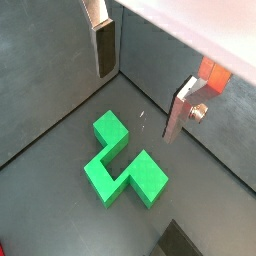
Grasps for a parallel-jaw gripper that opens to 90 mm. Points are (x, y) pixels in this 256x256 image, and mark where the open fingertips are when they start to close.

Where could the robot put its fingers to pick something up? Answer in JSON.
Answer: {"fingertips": [[90, 196], [112, 173]]}

